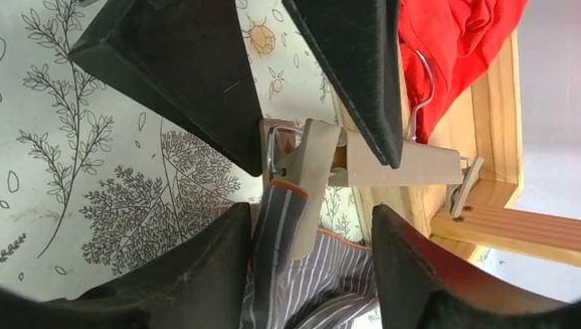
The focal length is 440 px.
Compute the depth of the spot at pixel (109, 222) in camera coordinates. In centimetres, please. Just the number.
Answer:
20.8
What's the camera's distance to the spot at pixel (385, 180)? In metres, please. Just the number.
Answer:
0.196
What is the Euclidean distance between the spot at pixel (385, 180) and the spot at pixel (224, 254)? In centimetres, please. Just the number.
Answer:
10.9
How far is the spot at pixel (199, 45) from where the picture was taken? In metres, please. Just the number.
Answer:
0.153
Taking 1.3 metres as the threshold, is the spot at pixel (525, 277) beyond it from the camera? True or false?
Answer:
False
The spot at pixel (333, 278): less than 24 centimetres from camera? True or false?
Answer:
False
